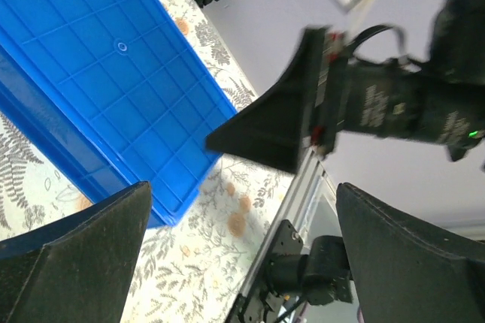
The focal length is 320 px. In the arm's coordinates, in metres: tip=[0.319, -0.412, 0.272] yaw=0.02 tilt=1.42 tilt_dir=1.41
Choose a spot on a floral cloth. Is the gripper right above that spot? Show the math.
Floral cloth: pixel (0, 191)
Going straight down, the gripper lands at: (39, 246)
Gap right in the image ≈ -0.045 m
Gap up in the image ≈ 0.041 m
Image right, in the arm's axes = (cos(yaw), sin(yaw)) = (cos(0.02), sin(0.02)) = (1.000, 0.020)
Image up, in the arm's axes = (-sin(yaw), cos(yaw)) = (-0.020, 1.000)
Move = gap right · image right + gap up · image up = -0.045 · (1.000, 0.020) + 0.041 · (-0.020, 1.000) = (-0.046, 0.040) m
Target = tip + move = (0.319, -0.412) + (-0.046, 0.040) = (0.273, -0.372) m
Length of the move = √((-0.046)² + 0.040²) = 0.061 m
Lined up (within 0.02 m)? 0.061 ≥ 0.02, so no
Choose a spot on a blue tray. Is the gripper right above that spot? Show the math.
Blue tray: pixel (58, 33)
Going straight down, the gripper lands at: (39, 246)
Gap right in the image ≈ -0.060 m (as if seen from straight overhead; perspective puts the point's pixel right of the landing spot)
Gap up in the image ≈ 0.165 m
Image right, in the arm's axes = (cos(yaw), sin(yaw)) = (cos(0.02), sin(0.02)) = (1.000, 0.020)
Image up, in the arm's axes = (-sin(yaw), cos(yaw)) = (-0.020, 1.000)
Move = gap right · image right + gap up · image up = -0.060 · (1.000, 0.020) + 0.165 · (-0.020, 1.000) = (-0.063, 0.164) m
Target = tip + move = (0.319, -0.412) + (-0.063, 0.164) = (0.256, -0.248) m
Length of the move = √((-0.063)² + 0.164²) = 0.176 m
Lined up (within 0.02 m)? 0.176 ≥ 0.02, so no
